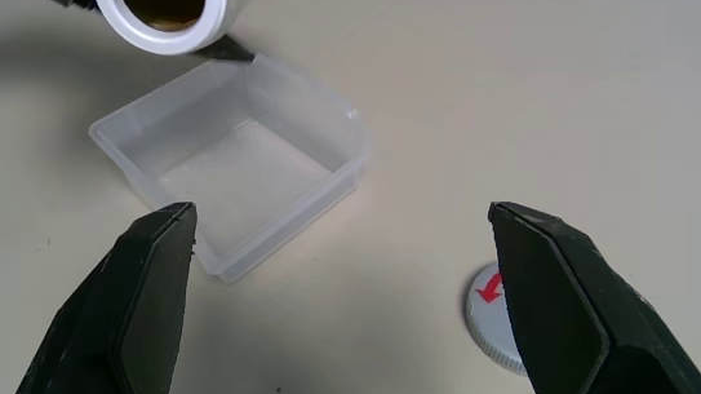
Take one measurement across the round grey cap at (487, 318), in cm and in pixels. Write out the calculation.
Physical span ≈ 3.7 cm
Edge pixels: (476, 275), (501, 366)
Span in pixels = sqrt((501 - 476)^2 + (366 - 275)^2) = 94 px
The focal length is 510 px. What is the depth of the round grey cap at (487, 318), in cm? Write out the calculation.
Distance = focal length * physical span / span in pixels = 510 * 3.7 / 94 = 20.1 cm
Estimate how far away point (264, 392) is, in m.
0.19
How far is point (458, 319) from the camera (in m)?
0.20
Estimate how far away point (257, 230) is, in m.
0.25
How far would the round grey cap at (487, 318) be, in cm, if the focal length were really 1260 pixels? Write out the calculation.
Distance = focal length * physical span / span in pixels = 1260 * 3.7 / 94 = 49.6 cm
